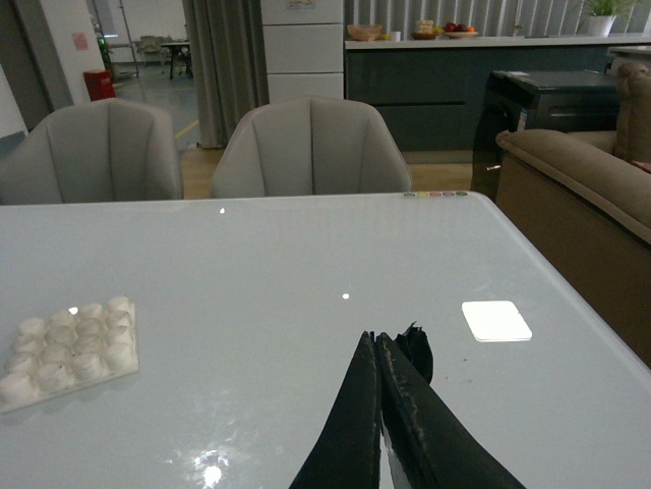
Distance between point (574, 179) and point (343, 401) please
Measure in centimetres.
about 133.0 centimetres
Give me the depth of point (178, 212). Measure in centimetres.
about 82.1 centimetres
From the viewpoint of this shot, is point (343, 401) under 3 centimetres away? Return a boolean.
false
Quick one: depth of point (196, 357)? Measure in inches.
about 18.3 inches
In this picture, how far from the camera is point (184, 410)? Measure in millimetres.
about 402 millimetres
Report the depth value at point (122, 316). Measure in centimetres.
about 49.5 centimetres
